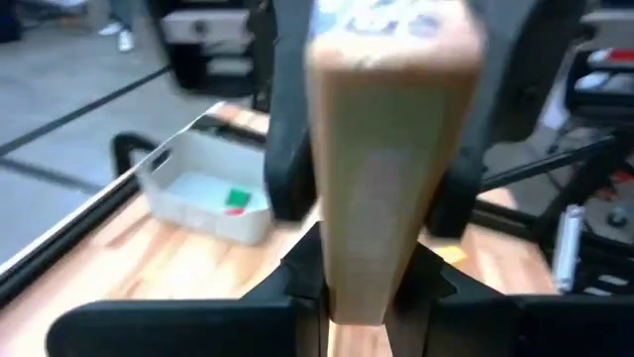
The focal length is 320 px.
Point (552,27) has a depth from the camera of 7.3cm.
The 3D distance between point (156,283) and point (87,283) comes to 7.5cm.
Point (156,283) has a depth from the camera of 40.0cm.
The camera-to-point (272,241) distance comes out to 49.7cm.
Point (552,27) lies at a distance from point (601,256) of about 81.2cm.
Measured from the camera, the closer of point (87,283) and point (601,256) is point (87,283).
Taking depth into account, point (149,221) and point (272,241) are 18.5cm apart.
